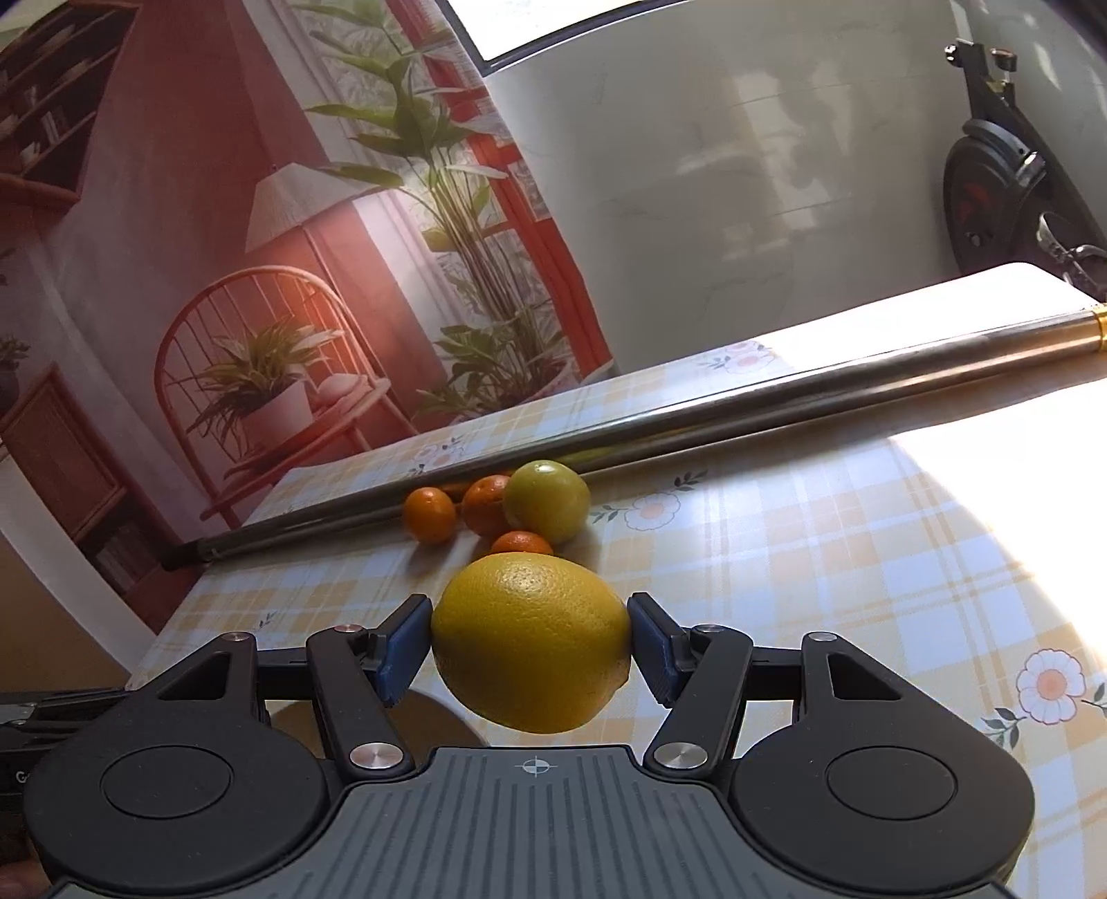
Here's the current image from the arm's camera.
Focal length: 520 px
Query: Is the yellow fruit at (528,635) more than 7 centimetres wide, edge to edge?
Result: no
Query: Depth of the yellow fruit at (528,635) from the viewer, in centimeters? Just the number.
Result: 12.1
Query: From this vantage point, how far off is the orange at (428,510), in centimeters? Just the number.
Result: 33.4
